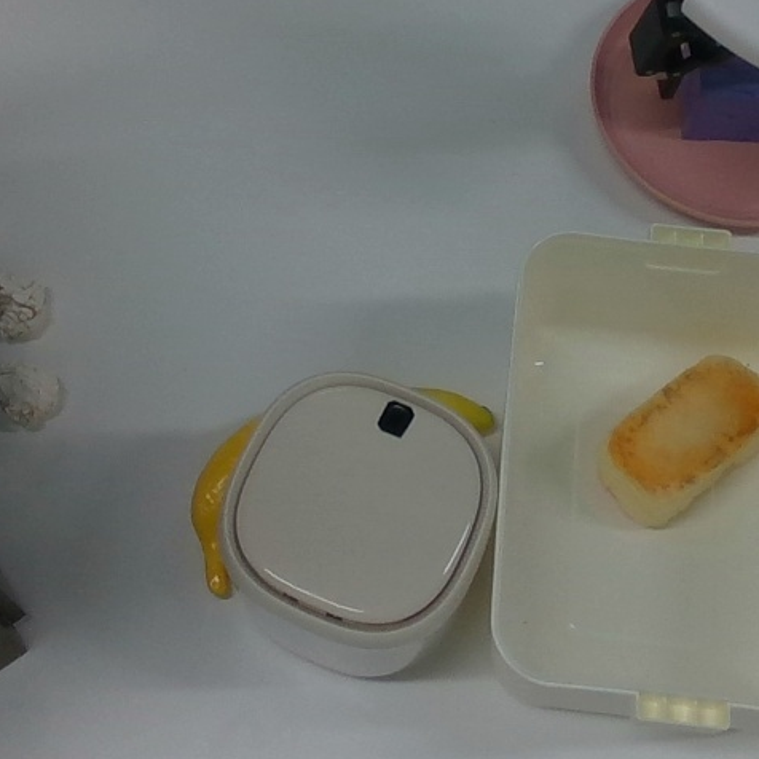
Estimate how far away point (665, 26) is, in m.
0.808
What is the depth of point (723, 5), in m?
0.705
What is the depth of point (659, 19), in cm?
81.5
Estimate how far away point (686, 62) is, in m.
0.851
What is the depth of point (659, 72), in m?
0.873
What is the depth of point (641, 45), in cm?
85.4
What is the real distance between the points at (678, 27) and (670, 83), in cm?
7.9
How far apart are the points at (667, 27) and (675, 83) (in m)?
0.078
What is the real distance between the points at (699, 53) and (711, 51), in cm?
1.0
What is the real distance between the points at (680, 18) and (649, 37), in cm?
2.8
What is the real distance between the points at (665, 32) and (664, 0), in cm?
1.9
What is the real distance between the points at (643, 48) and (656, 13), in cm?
3.5
